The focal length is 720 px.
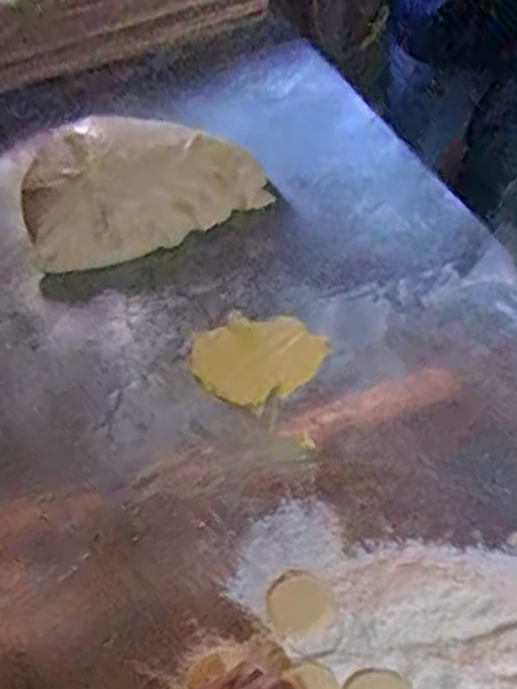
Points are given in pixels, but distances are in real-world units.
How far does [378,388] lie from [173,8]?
739 mm

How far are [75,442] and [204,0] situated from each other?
78.9 cm

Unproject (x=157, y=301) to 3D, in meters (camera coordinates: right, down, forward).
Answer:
(-0.105, -0.042, 0.775)

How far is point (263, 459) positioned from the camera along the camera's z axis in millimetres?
634

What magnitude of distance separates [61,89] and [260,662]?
89.8 centimetres

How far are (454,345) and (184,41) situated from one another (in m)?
0.719

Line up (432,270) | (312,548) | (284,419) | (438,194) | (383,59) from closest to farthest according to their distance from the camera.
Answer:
(312,548)
(284,419)
(432,270)
(438,194)
(383,59)

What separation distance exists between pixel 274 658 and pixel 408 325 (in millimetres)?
362

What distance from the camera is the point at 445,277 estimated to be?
76.4 centimetres

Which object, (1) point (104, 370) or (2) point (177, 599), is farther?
(1) point (104, 370)

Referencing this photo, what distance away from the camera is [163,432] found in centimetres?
65.6

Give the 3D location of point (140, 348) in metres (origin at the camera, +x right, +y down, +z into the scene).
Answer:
(-0.117, 0.006, 0.728)

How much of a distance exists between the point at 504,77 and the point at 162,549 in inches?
55.57

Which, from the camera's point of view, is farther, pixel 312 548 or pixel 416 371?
pixel 416 371

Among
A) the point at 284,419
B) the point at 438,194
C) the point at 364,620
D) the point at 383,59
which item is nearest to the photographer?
the point at 364,620

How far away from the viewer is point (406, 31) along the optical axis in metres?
1.575

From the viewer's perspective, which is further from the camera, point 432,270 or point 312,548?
point 432,270

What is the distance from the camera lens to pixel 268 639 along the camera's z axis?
52.3cm

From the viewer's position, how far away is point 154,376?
698 mm

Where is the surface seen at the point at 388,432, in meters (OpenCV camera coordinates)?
(0.119, 0.081, 0.649)

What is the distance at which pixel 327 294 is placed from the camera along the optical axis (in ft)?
2.479

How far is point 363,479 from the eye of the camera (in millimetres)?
620

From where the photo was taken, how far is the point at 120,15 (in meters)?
1.104
